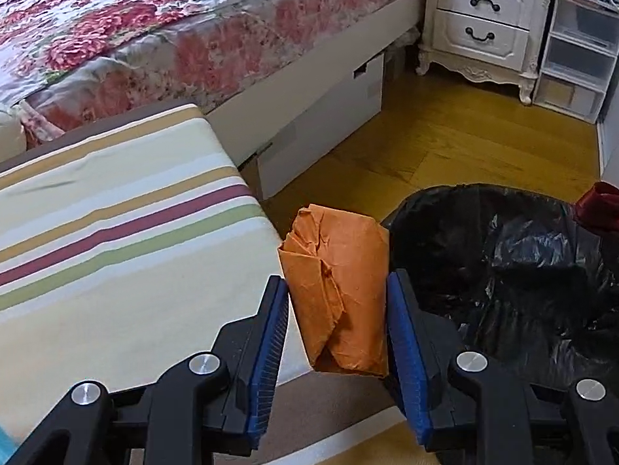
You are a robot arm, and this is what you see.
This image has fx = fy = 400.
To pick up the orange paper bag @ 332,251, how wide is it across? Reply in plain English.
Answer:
From the image, the width of the orange paper bag @ 332,251 is estimated at 2.8 centimetres.
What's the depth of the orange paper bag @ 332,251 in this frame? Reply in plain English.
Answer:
Measured from the camera, the orange paper bag @ 332,251 is 11.9 centimetres away.
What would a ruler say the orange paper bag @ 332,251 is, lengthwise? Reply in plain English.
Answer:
In real life, the orange paper bag @ 332,251 is about 5.0 centimetres long.
